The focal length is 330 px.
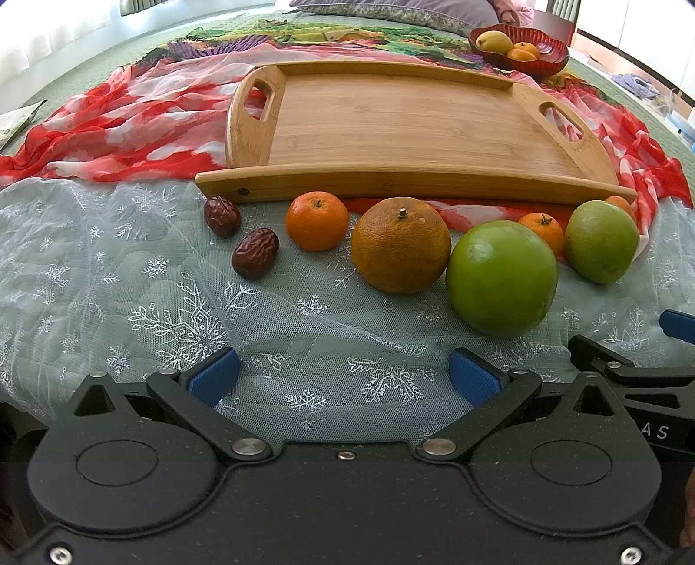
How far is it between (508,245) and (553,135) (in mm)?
265

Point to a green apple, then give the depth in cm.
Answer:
(502,278), 12.7 cm

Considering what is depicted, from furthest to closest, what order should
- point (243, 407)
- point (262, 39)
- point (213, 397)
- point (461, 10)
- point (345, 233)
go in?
point (461, 10), point (262, 39), point (345, 233), point (243, 407), point (213, 397)

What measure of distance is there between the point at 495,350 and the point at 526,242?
0.055m

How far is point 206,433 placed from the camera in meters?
0.062

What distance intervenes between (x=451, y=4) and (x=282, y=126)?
833mm

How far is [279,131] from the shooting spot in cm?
25.4

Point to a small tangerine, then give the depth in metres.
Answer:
(317, 220), 0.169 metres

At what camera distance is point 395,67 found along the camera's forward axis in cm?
34.5

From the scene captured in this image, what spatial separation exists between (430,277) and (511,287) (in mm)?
40

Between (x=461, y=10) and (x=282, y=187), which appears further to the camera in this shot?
(x=461, y=10)

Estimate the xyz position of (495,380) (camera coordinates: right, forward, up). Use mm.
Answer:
(50, 96, -36)

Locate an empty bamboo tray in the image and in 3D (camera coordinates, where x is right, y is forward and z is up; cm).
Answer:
[391, 117], at (4.2, 27.3, 14.3)

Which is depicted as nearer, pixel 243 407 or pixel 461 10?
pixel 243 407

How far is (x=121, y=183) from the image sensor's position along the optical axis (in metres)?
0.224

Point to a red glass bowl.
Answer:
(547,58)

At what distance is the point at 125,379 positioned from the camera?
0.418 feet

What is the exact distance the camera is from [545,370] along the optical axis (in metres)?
0.138

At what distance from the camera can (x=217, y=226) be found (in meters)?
0.179

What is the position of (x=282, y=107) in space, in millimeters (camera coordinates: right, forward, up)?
(-63, 285, 163)

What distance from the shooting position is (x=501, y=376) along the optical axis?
0.312ft
